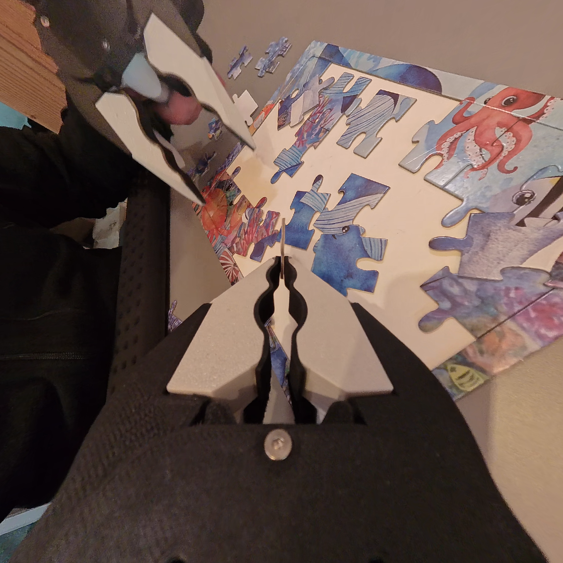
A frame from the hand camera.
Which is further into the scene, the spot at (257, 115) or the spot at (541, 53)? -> the spot at (257, 115)
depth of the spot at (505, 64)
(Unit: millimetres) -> 134 millimeters
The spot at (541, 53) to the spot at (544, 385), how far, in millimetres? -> 169 millimeters
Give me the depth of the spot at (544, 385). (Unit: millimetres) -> 96 millimeters
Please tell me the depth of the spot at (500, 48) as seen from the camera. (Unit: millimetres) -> 138 millimeters
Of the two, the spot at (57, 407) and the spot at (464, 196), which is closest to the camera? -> the spot at (464, 196)
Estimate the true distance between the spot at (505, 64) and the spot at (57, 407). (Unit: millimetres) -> 447 millimeters
